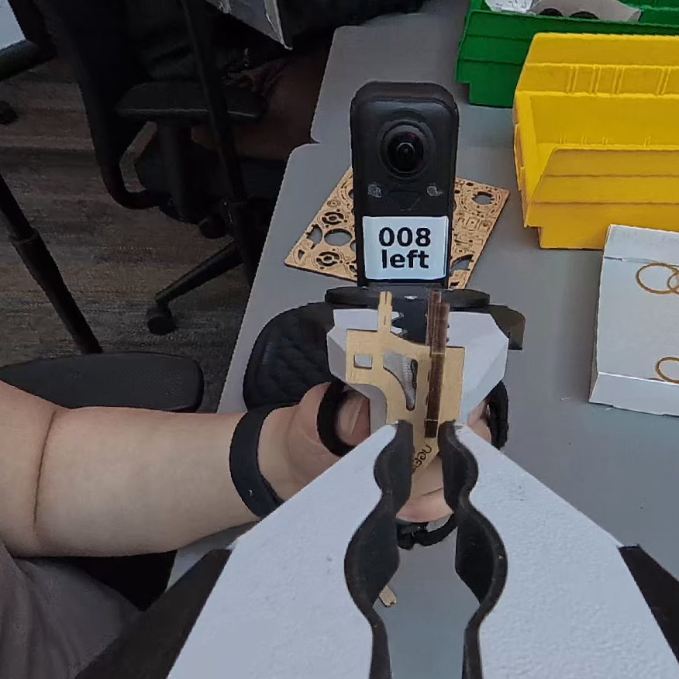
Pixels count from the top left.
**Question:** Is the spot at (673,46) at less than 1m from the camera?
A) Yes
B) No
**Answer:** A

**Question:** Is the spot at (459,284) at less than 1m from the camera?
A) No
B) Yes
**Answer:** B

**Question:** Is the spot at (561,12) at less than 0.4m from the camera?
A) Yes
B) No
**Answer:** B

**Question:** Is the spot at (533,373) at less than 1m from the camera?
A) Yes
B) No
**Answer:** A

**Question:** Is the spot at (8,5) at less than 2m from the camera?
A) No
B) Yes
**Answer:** B

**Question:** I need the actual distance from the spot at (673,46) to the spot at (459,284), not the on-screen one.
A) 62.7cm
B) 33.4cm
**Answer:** B

